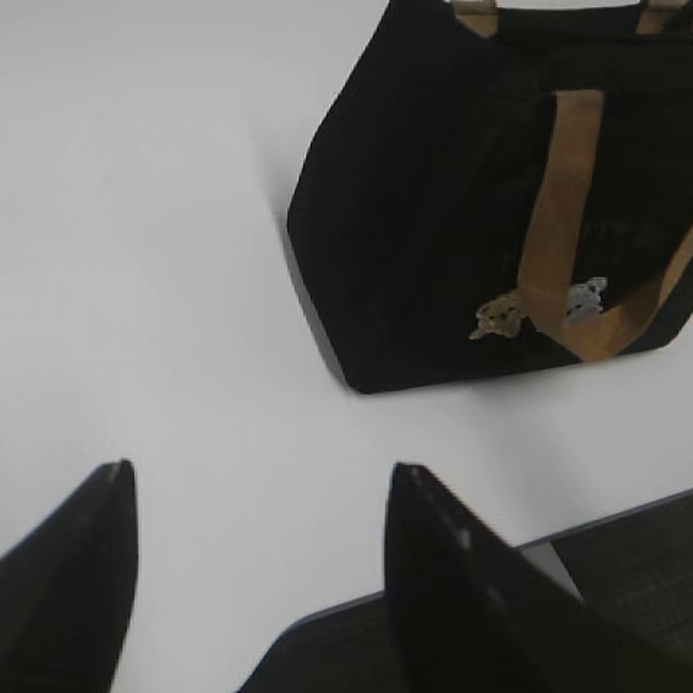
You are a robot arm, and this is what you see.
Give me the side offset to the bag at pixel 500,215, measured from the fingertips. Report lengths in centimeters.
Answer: For the bag at pixel 500,215: 10.6 centimeters right.
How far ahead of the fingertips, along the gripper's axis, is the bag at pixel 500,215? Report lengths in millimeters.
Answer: Still 205 millimeters.
